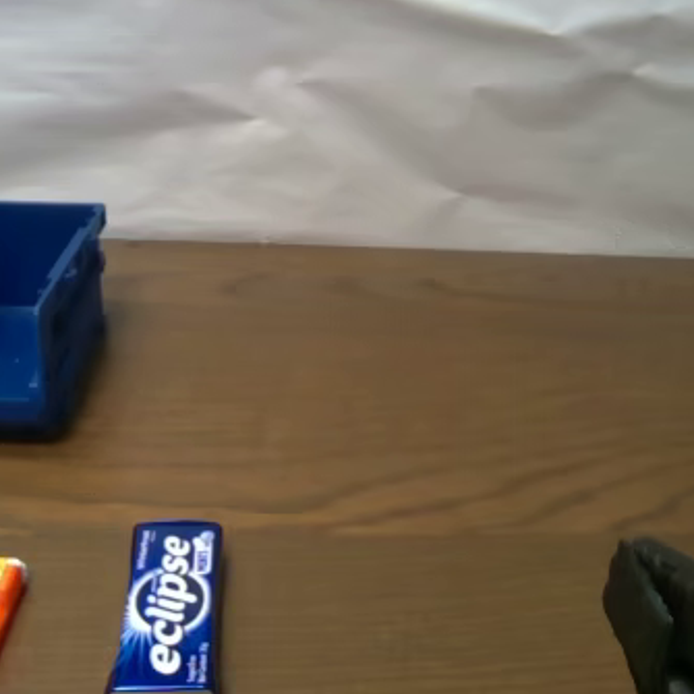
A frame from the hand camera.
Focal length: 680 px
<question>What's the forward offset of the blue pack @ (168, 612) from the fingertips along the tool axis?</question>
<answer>10.2cm</answer>
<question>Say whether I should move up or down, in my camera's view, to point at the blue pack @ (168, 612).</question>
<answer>down</answer>
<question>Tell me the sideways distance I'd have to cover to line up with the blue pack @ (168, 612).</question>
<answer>left 5.2cm</answer>
